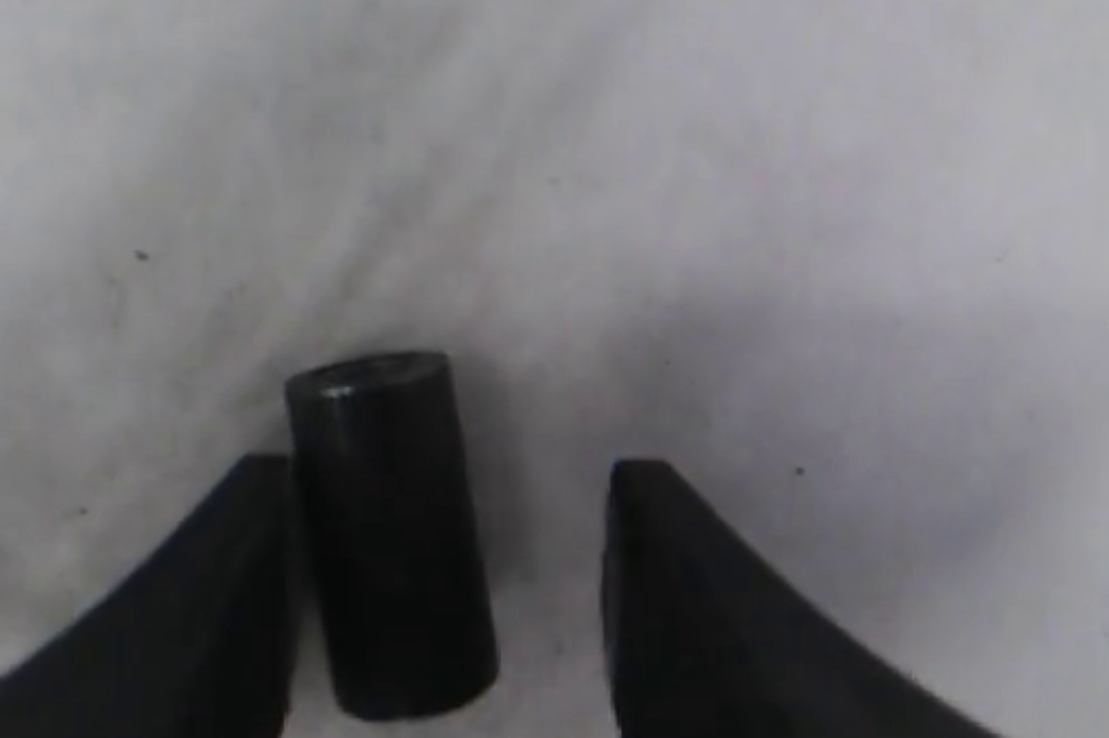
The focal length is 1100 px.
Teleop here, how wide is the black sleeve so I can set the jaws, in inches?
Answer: 0.7 inches wide.
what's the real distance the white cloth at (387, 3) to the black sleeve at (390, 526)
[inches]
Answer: 2.3 inches or so.
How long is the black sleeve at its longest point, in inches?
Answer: Probably 1.5 inches.
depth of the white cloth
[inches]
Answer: 5.0 inches from the camera.
